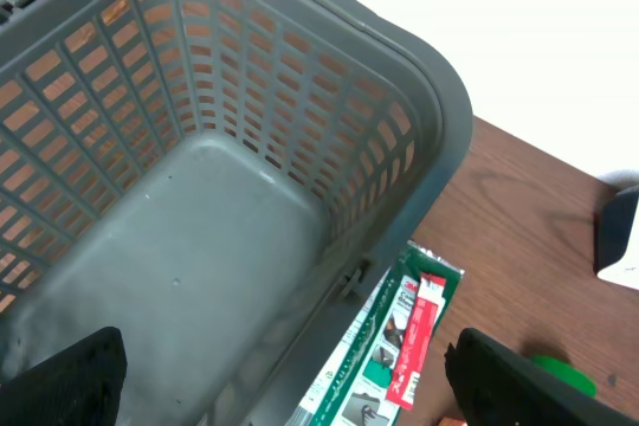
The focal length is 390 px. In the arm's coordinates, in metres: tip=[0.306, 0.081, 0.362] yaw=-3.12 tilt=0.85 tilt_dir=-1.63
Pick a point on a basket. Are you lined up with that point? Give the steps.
Basket: at (424, 107)
Spot straight below the gripper: (253, 365)
Error right in the image ≈ 0.106 m
Error up in the image ≈ 0.163 m
Image right, in the arm's axes = (cos(yaw), sin(yaw)) = (cos(-3.12), sin(-3.12)) = (-1.000, -0.022)
Image up, in the arm's axes = (-sin(yaw), cos(yaw)) = (0.022, -1.000)
Move = error right * image right + error up * image up = 0.106 * (-1.000, -0.022) + 0.163 * (0.022, -1.000) = (-0.102, -0.165) m
Goal = tip + move = (0.306, 0.081) + (-0.102, -0.165) = (0.204, -0.084) m
Length of the move = sqrt((-0.102)^2 + (-0.165)^2) = 0.194 m
Lined up (within 0.02 m)? 0.194 >= 0.02, so no
